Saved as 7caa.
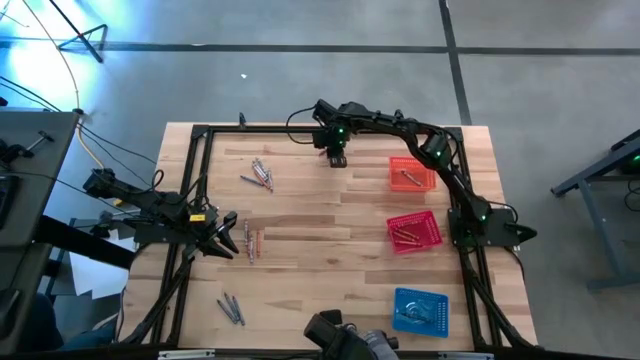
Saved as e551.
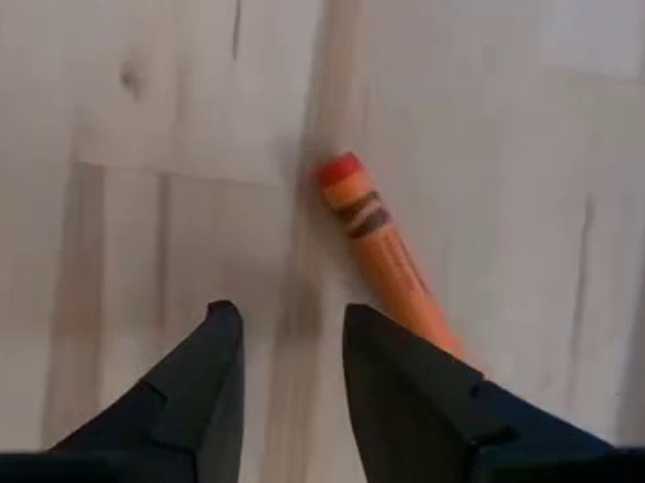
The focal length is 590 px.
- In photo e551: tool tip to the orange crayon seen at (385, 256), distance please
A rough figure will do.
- Around 2 centimeters to the orange crayon seen at (385, 256).
